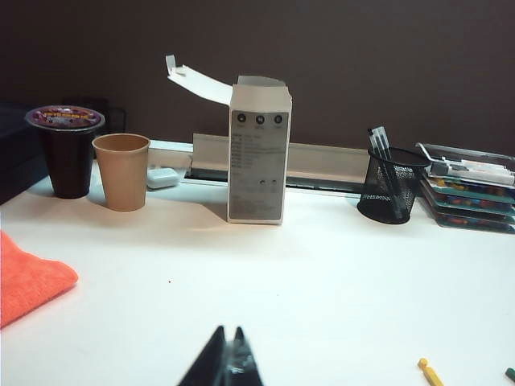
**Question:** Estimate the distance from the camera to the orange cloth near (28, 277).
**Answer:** 35.9 centimeters.

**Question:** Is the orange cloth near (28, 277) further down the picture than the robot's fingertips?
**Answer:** No.

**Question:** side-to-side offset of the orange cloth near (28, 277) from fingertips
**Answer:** Left: 22.3 centimeters.

